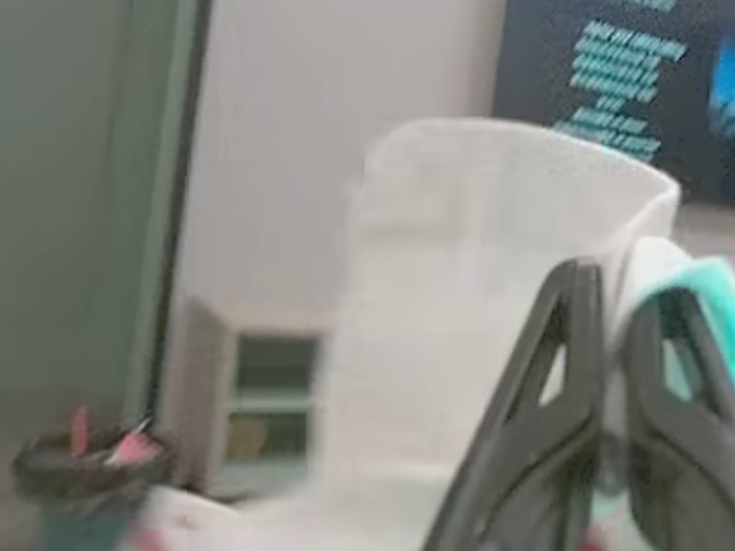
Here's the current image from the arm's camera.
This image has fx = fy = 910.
Depth to the TV at (665, 67), please.
Answer:
~2.26m.
Which is farther out, the spot at (76, 30) or the spot at (237, 54)?
Answer:
The spot at (76, 30).
Depth to the spot at (569, 0), please.
Answer:
~2.15m.
Looking at this photo, what's the depth of the spot at (200, 396)?
Answer:
~2.01m.
Is the spot at (308, 278) nearer than 1.1m to the camera or not?
Answer:
Nope.
Could you estimate how far the spot at (213, 104) is from the camera?
Answer:
~2.04m.
How long would a straight line from the spot at (313, 183) to the TV at (665, 67) be?
Answer:
~0.94m.
Please report the distance between the lens and the spot at (313, 183).
Answer:
~2.12m.
